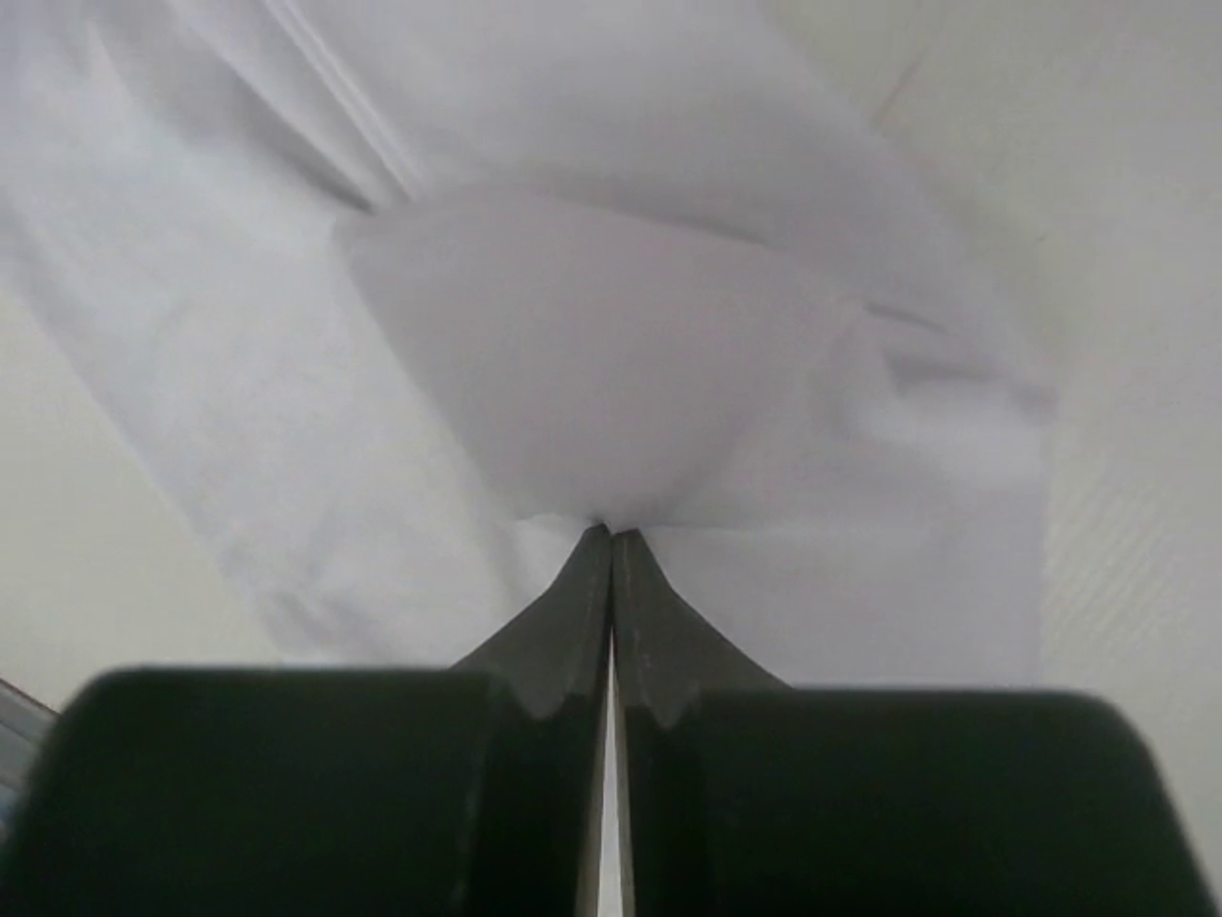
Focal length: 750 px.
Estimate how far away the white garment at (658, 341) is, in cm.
27.1
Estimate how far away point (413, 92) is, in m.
0.246
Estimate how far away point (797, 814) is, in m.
0.030
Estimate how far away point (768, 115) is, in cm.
22.9
